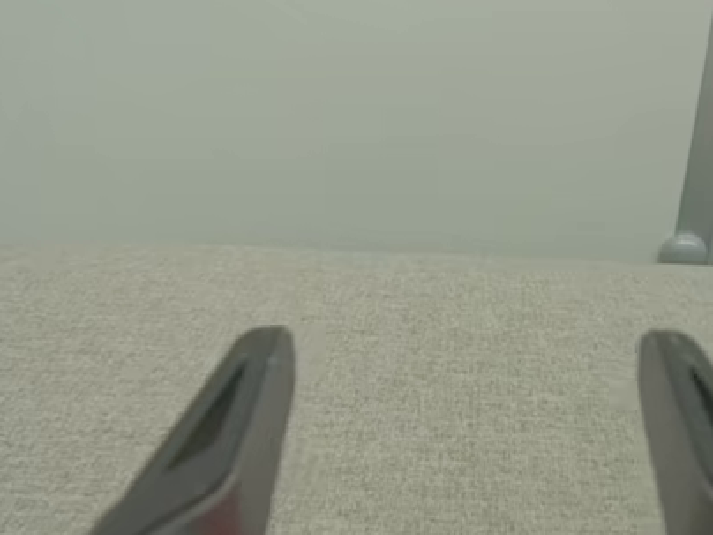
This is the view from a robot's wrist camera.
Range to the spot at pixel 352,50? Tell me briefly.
The depth of the spot at pixel 352,50 is 0.657 meters.
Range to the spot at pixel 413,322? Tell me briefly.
The depth of the spot at pixel 413,322 is 0.342 meters.
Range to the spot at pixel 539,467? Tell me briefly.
The depth of the spot at pixel 539,467 is 0.260 meters.
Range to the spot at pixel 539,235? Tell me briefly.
The depth of the spot at pixel 539,235 is 0.706 meters.
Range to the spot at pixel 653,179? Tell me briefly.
The depth of the spot at pixel 653,179 is 0.670 meters.
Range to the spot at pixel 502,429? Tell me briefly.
The depth of the spot at pixel 502,429 is 0.276 meters.
